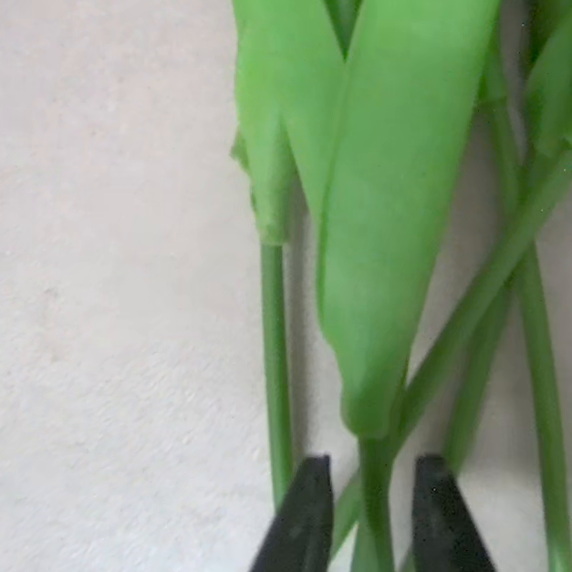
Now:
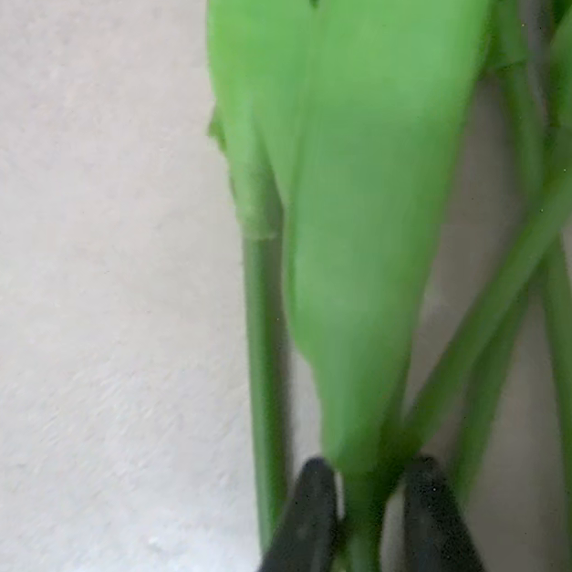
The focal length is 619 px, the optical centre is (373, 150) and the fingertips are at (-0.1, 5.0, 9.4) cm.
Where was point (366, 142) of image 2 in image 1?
[386, 162]
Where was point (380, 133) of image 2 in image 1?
[398, 154]
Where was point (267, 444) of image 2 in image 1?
[281, 426]
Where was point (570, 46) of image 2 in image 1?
[543, 85]
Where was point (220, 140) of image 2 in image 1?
[243, 162]
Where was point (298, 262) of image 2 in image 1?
[327, 262]
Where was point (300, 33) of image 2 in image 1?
[332, 75]
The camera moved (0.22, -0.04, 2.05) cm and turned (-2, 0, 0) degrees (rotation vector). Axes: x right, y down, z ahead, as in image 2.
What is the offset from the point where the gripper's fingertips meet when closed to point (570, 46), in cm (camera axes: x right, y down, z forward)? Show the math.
In image 1: (543, 85)
Lens distortion: small
Without the rotation = (543, 85) rotated by (2, 0, 0) degrees = (544, 63)
Shift in x = 544 − 570 = -26 px
Pixels from centre = 544 − 373 = 171 px
Depth = (focal length × move right − pixels from centre × move ahead) ÷ shift = (619 × 0.22 − 171 × 2.05) ÷ (-26) = (136.18 − 350.55) ÷ (-26) = -214.37 ÷ (-26) = 8.2 cm
Right of the camera = (x − centre x) × depth ÷ focal length = (570 − 373) × 8.2 ÷ 619 = 2.6 cm
Down from the camera = (y − centre y) × depth ÷ focal length = (46 − 150) × 8.2 ÷ 619 = -1.4 cm
From the fingertips = (right, down, depth) − fingertips = (2.6, -1.4, 8.2) − (-0.1, 5.0, 9.4) = (2.7, -6.4, -1.2) cm
Would the fingertips close on that exact spot? no
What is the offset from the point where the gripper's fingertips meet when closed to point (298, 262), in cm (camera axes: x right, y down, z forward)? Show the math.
In image 1: (327, 262)
Lens distortion: small
Without the rotation = (327, 262) rotated by (2, 0, 0) degrees = (327, 240)
Shift in x = 327 − 298 = 29 px
Pixels from centre = 327 − 373 = -46 px
Depth = (focal length × move right − pixels from centre × move ahead) ÷ shift = (619 × 0.22 − (-46) × 2.05) ÷ 29 = (136.18 − (-94.3)) ÷ 29 = 230.48 ÷ 29 = 7.9 cm
Right of the camera = (x − centre x) × depth ÷ focal length = (298 − 373) × 7.9 ÷ 619 = -1.0 cm
Down from the camera = (y − centre y) × depth ÷ focal length = (262 − 150) × 7.9 ÷ 619 = 1.4 cm
From the fingertips = (right, down, depth) − fingertips = (-1.0, 1.4, 7.9) − (-0.1, 5.0, 9.4) = (-0.9, -3.6, -1.5) cm
Would the fingertips close on that exact spot? no
